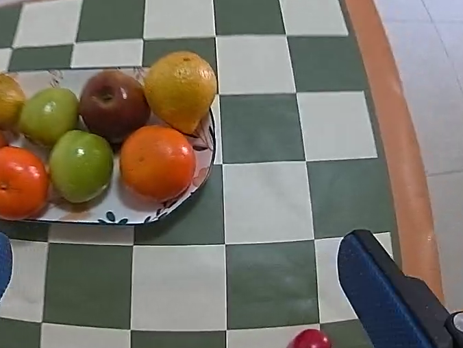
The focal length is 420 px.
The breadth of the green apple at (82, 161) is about 5.5 cm.
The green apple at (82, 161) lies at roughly 34.8 cm from the camera.
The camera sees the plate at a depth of 37.1 cm.
